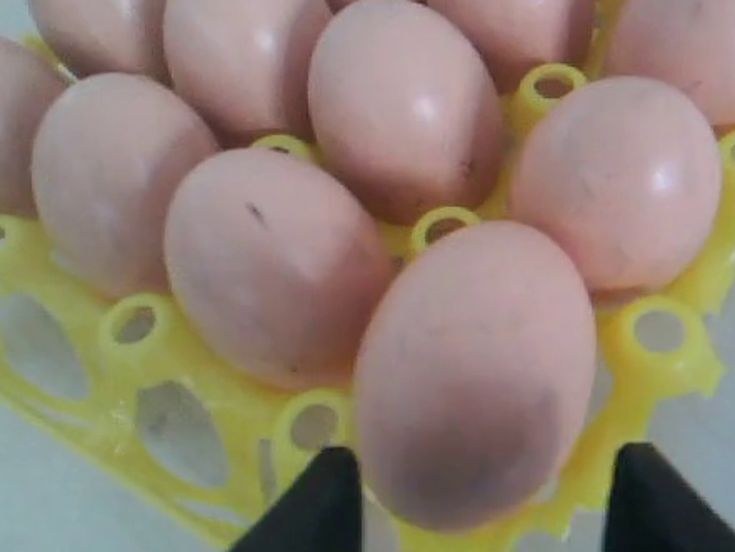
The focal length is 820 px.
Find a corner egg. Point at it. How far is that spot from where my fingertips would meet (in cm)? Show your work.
Where the fingertips would meet: at (487, 504), depth ≈ 12.0 cm
Corner egg: at (474, 372), depth ≈ 12.3 cm
Ahead = object depth - fingertip depth = 12.3 - 12.0 = 0.3 cm
Right of the fingertips ≈ -0.2 cm
Down from the fingertips ≈ -1.9 cm
Total distance = √(ahead² + right² + down²) = √(0.3² + (-0.2)² + (-1.9)²) = 1.9 cm
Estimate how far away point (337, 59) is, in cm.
16.7
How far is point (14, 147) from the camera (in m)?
0.18
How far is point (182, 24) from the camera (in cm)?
18.3
